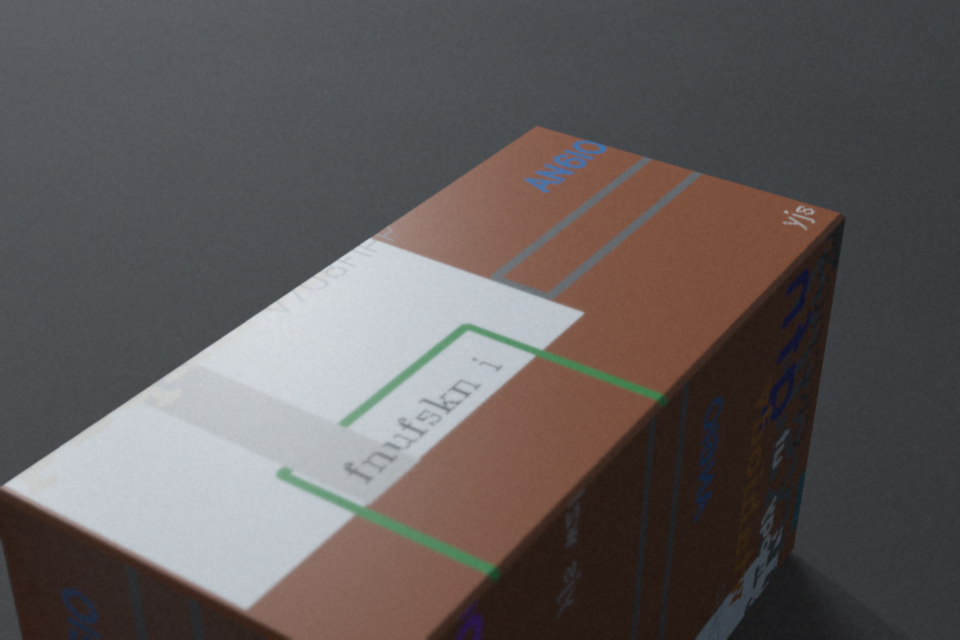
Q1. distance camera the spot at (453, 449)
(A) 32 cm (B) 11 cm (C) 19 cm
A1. C

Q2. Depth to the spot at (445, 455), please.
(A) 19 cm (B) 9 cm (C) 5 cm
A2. A

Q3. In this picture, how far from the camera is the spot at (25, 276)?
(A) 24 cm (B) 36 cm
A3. B

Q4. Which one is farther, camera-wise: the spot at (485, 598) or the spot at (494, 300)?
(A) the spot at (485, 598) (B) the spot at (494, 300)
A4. B

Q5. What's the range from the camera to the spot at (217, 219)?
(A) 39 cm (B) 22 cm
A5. A

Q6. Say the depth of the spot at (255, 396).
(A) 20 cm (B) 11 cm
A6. A

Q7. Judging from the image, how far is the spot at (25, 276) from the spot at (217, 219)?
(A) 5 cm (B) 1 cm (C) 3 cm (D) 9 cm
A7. A

